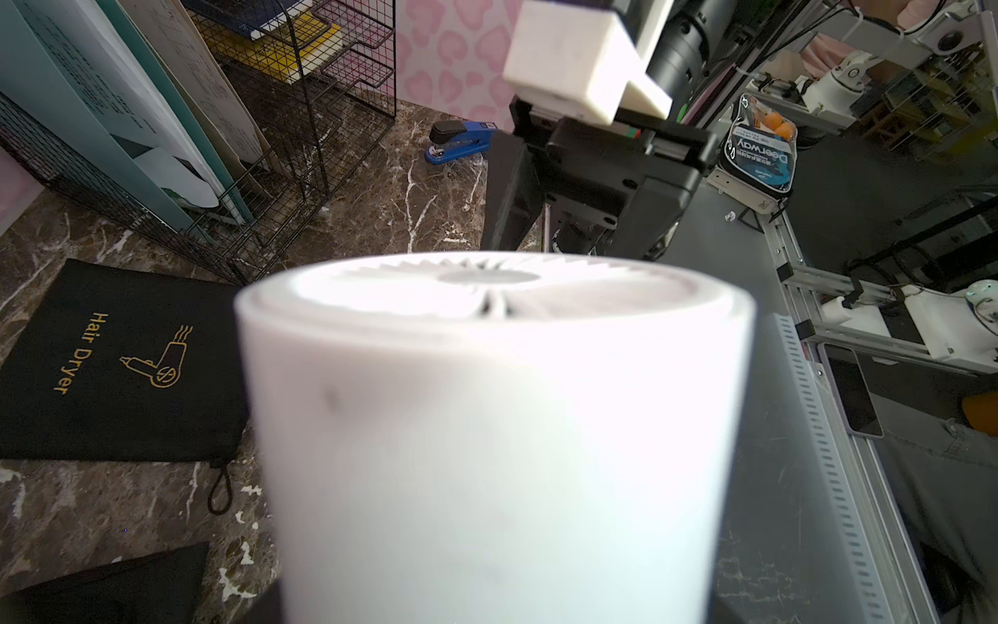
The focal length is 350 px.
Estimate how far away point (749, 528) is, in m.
0.477
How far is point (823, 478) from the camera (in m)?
0.536
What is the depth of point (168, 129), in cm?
34.6
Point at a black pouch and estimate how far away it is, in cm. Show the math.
Position in the image: (122, 369)
Edge pixels: (114, 460), (140, 272)
Size in the image = sqrt((140 - 114)^2 + (460 - 272)^2) = 190 px
Real size: about 20.9 cm
Distance from the camera = focal length * real size / size in the image = 350 * 20.9 / 190 = 38.5 cm
